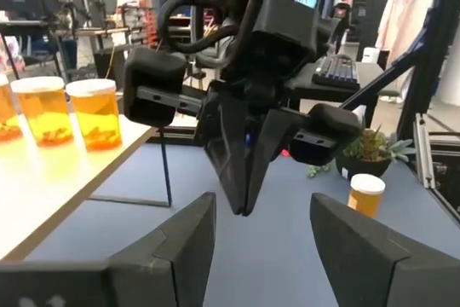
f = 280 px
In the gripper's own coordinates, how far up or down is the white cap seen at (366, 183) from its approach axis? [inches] down: 4.6 in
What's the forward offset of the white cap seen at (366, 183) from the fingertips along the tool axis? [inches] about 10.3 in
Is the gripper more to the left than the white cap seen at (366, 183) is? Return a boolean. true
